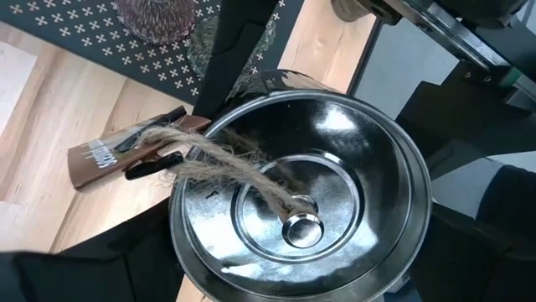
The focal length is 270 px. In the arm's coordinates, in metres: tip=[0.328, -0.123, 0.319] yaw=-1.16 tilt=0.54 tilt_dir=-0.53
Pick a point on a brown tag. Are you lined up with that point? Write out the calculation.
Brown tag: pixel (97, 164)
Spot straight below the gripper: (295, 201)
Gap right in the picture: about -0.069 m
Gap up in the picture: about 0.017 m
Picture right, in the arm's axes = (cos(yaw), sin(yaw)) = (cos(-1.16), sin(-1.16)) = (0.399, -0.917)
Picture up, in the arm's axes = (-sin(yaw), cos(yaw)) = (0.917, 0.399)
Move = gap right * picture right + gap up * picture up = -0.069 * (0.399, -0.917) + 0.017 * (0.917, 0.399) = (-0.012, 0.070) m
New position = tip + move = (0.328, -0.123) + (-0.012, 0.070) = (0.316, -0.053) m
Distance to move = sqrt((-0.012)^2 + 0.070^2) = 0.071 m
Lined up (within 0.02 m)? 0.071 >= 0.02, so no
